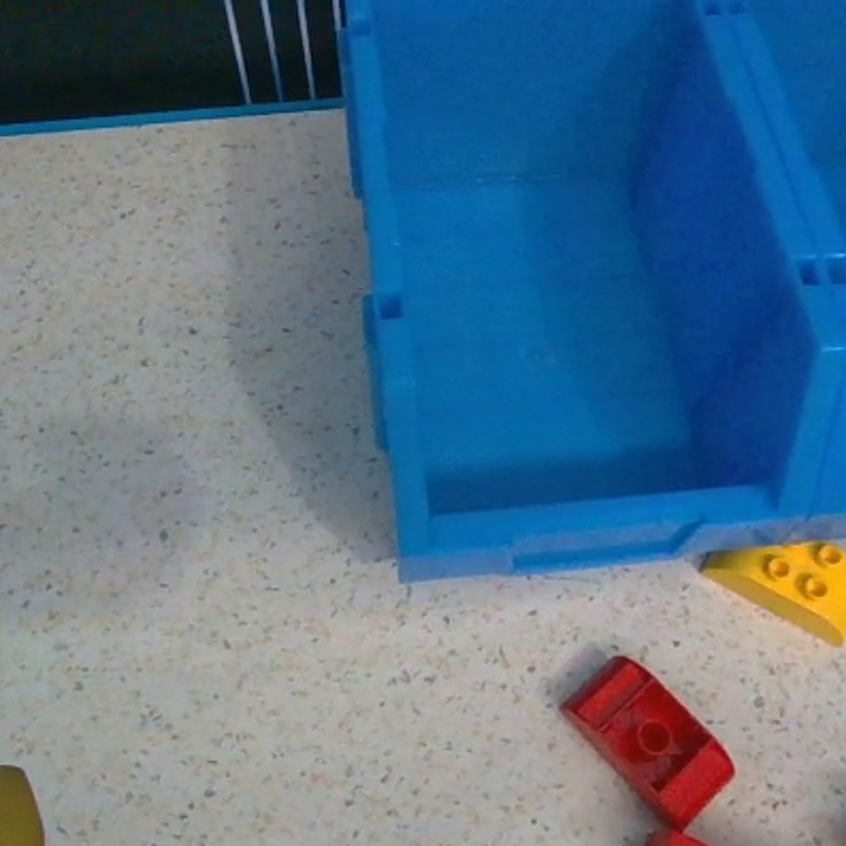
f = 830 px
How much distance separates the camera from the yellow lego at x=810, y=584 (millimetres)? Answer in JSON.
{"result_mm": 330}
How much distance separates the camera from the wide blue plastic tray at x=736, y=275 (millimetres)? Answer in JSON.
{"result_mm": 325}
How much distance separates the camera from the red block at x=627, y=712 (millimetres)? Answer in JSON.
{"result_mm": 315}
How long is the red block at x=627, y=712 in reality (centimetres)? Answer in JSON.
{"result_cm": 6.1}
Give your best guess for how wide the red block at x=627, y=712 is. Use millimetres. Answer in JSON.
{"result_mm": 35}
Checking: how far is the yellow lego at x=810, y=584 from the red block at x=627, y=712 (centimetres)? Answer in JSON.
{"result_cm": 9.2}
